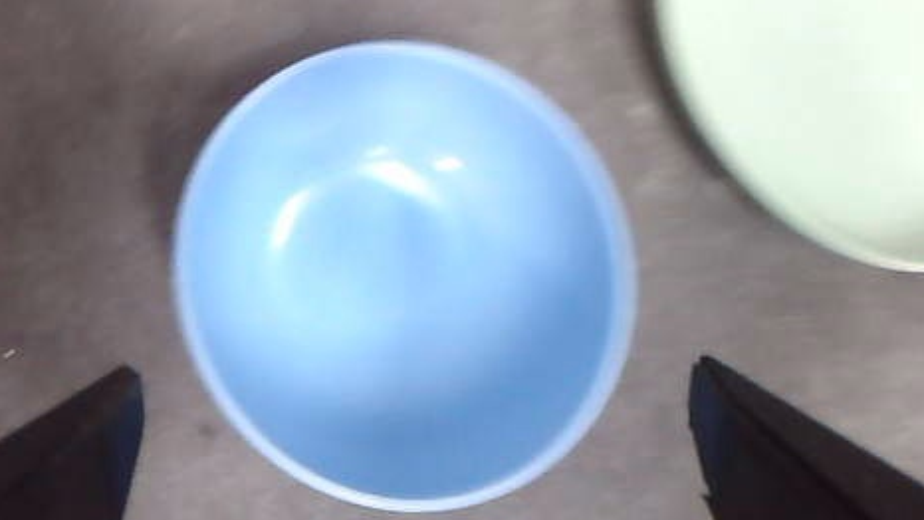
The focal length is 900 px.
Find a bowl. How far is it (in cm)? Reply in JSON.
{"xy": [405, 270], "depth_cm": 30.8}
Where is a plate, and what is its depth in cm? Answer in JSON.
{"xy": [859, 38], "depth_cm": 39.9}
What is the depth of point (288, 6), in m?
0.329
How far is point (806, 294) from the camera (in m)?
0.363
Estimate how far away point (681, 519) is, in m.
0.325
